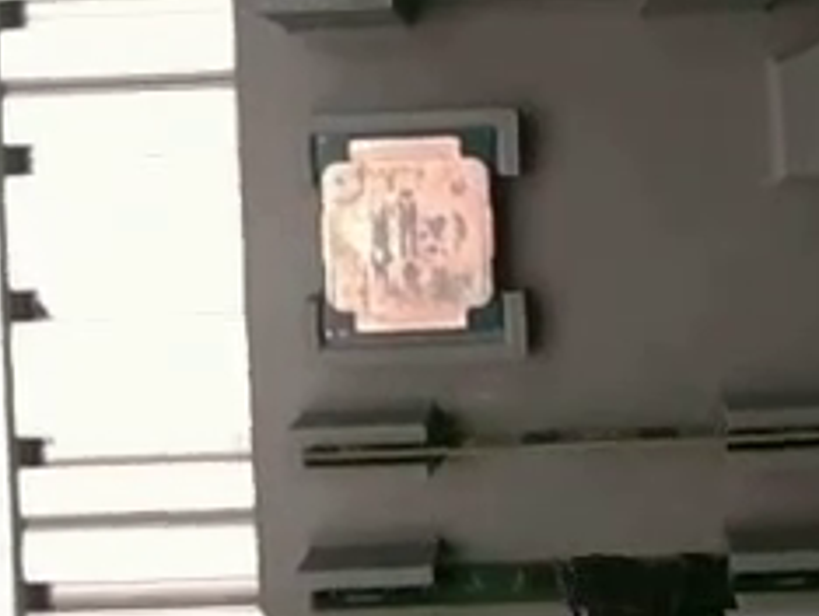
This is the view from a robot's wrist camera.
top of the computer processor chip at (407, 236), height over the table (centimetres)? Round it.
2
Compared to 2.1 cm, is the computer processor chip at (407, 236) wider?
yep
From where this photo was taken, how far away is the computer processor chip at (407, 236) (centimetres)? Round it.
35
